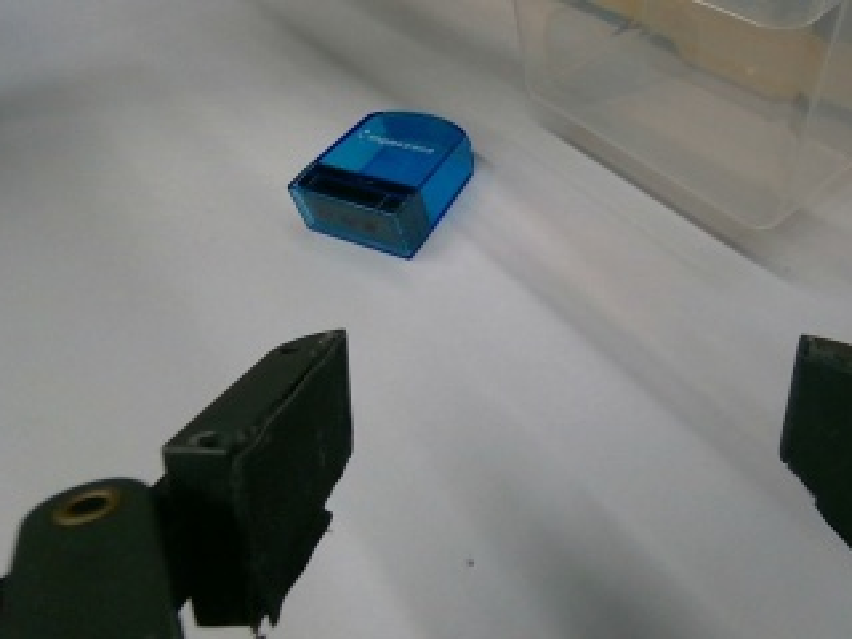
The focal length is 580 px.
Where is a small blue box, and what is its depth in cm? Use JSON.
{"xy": [376, 190], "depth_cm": 20.8}
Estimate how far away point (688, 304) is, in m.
0.18
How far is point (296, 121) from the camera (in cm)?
28.1
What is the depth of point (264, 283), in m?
0.21
